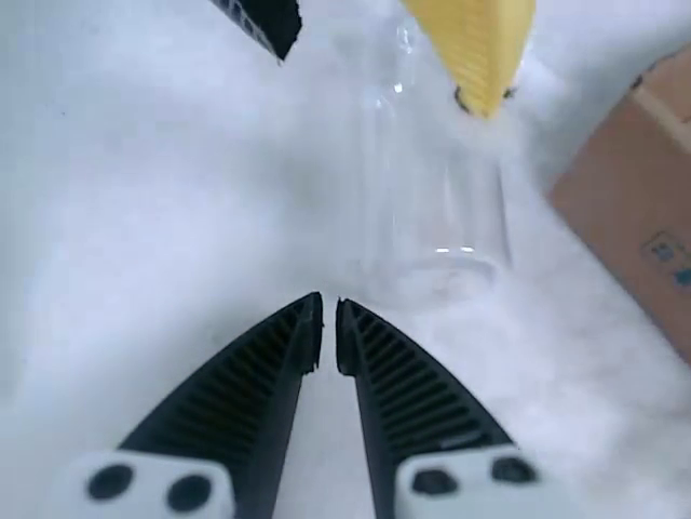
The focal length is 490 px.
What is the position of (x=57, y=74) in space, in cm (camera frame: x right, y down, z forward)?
(-12.0, -7.5, 19.7)

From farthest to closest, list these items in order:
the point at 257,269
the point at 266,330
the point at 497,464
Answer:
the point at 257,269
the point at 266,330
the point at 497,464

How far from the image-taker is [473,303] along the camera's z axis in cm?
16.1

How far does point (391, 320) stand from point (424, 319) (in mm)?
11

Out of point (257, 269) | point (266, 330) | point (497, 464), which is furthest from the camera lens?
point (257, 269)

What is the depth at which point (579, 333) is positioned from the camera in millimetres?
157

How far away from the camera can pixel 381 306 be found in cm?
16.0

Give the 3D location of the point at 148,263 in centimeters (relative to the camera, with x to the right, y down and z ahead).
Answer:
(-6.9, 0.1, 16.4)

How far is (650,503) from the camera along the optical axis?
137 mm

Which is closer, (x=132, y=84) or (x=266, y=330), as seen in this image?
(x=266, y=330)

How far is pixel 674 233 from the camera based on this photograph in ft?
0.421

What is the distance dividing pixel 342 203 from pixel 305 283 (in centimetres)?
3.3

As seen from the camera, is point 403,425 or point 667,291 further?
point 667,291

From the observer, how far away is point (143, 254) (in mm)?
165

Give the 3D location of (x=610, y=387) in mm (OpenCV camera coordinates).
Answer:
(79, 39, 151)

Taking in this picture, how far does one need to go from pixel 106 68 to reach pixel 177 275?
0.100 m

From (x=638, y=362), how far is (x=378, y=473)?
0.356ft

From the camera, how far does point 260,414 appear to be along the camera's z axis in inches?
3.68

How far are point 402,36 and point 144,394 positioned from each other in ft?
0.565

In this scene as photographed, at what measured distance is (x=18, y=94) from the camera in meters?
0.192

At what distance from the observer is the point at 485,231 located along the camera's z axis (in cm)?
17.2

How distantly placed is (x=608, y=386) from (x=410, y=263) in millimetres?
72

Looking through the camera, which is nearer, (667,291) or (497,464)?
(497,464)
